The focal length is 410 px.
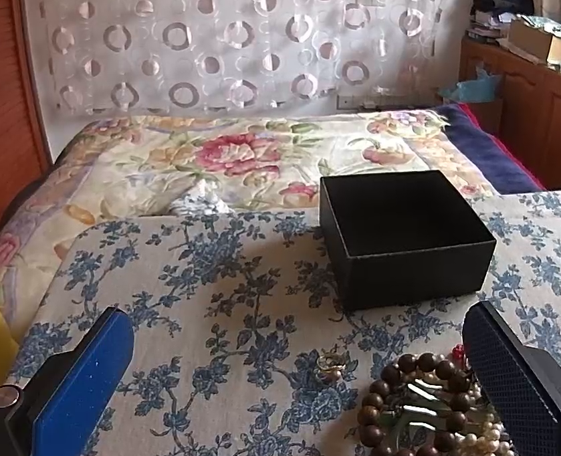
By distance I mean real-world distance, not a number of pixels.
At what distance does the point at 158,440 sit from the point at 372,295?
0.19m

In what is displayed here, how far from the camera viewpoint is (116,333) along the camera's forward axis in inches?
4.11

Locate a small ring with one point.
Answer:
[333,365]

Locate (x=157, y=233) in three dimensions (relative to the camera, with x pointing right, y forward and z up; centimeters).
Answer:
(-13.1, 42.7, -0.7)

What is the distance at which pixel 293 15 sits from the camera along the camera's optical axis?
1.92m

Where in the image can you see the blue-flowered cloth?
(233,320)

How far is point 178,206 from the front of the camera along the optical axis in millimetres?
932

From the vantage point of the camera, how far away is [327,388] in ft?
0.88

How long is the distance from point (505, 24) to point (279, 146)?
1519 millimetres

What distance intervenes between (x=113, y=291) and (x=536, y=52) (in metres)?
1.95

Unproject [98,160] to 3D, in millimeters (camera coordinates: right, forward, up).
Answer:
(-556, 1155, 197)

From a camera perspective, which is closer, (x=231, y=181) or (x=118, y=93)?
(x=231, y=181)

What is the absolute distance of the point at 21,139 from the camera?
3.539 feet

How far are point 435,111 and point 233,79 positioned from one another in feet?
3.57

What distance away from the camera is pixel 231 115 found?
2176 millimetres

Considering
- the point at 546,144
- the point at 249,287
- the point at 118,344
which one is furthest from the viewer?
the point at 546,144

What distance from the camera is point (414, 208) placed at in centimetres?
41.0

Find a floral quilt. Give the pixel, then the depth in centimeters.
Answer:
(247,153), 127.1 centimeters

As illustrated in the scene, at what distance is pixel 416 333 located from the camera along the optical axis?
302mm

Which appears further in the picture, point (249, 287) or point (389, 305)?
point (249, 287)

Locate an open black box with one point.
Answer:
(405, 243)
